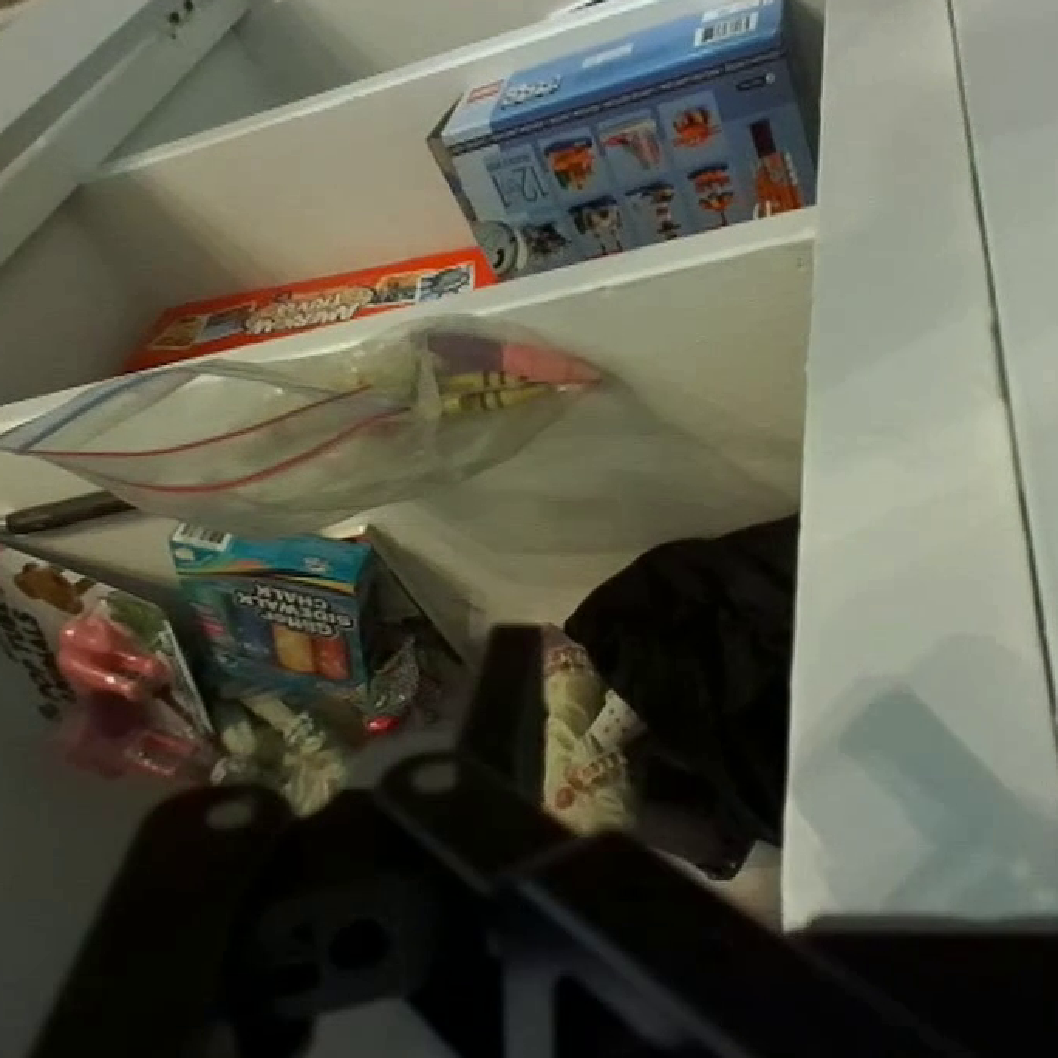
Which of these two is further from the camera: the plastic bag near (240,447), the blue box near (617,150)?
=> blue box
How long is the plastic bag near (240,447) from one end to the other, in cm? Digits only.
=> 17
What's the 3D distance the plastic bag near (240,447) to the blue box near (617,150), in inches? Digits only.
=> 13
